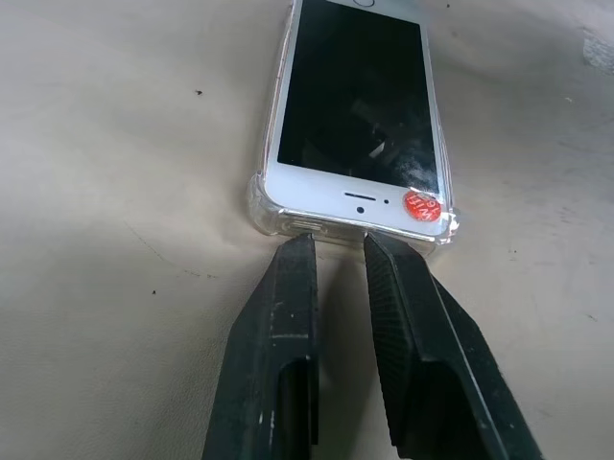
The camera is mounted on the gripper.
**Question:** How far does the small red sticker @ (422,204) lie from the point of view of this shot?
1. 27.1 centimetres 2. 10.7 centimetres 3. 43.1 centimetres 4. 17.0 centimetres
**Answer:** 2.

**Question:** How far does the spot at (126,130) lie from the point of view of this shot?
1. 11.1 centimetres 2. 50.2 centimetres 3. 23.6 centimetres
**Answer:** 1.

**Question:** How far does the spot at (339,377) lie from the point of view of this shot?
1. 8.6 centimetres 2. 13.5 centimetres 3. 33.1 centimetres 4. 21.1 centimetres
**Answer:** 1.

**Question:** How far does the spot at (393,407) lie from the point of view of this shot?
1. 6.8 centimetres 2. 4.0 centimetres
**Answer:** 1.

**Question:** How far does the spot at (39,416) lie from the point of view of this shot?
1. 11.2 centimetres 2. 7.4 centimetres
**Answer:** 2.

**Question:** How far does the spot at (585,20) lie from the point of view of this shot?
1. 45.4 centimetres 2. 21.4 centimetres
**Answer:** 2.

